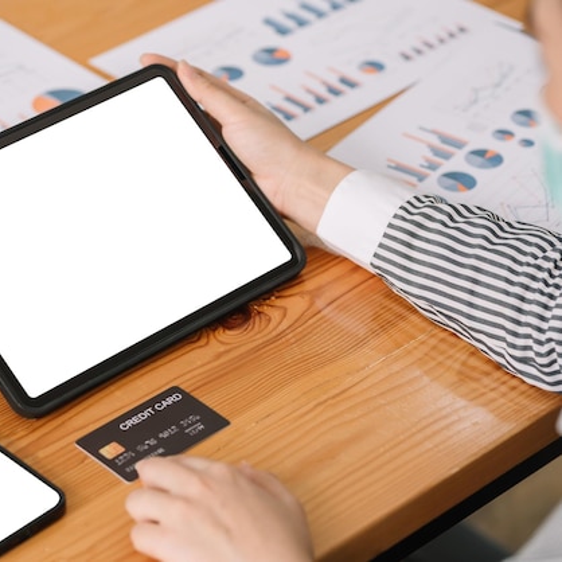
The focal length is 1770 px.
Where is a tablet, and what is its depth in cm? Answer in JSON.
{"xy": [89, 235], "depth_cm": 126.9}
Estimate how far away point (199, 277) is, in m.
1.287
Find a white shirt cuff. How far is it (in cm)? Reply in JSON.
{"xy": [360, 214], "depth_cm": 134.0}
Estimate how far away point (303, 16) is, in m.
1.666
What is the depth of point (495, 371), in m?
1.266
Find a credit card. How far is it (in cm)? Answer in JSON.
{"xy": [152, 432], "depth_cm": 120.8}
